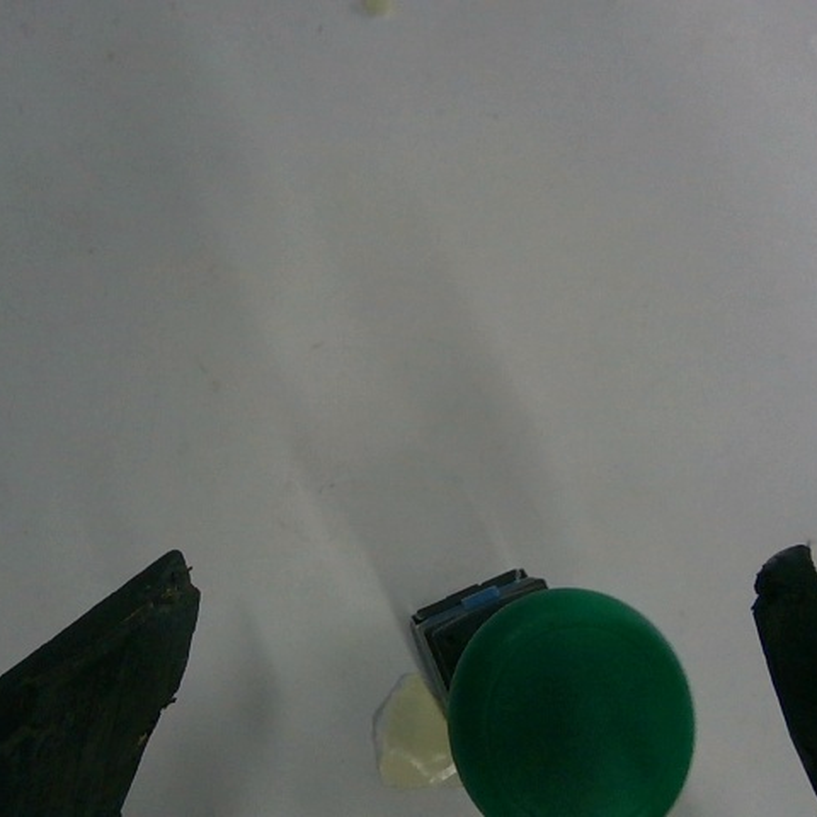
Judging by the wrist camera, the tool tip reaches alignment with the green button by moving down.
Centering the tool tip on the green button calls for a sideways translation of 14 mm to the right.
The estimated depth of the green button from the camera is 97 mm.
